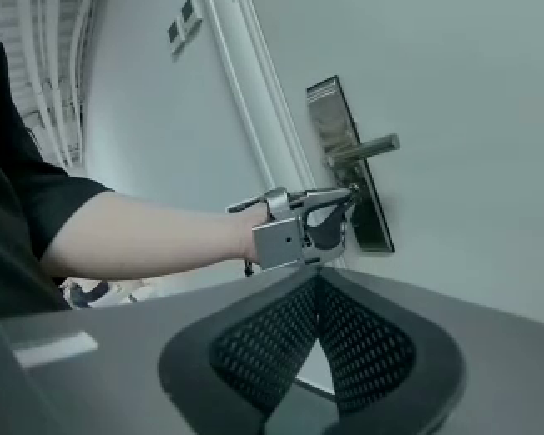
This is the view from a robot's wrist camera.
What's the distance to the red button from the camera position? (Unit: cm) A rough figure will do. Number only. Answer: Can't see any red button.
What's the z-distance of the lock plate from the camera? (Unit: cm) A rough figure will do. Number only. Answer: 39
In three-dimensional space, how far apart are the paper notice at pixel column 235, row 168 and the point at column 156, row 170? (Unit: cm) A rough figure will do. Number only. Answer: Can't see any paper notice.
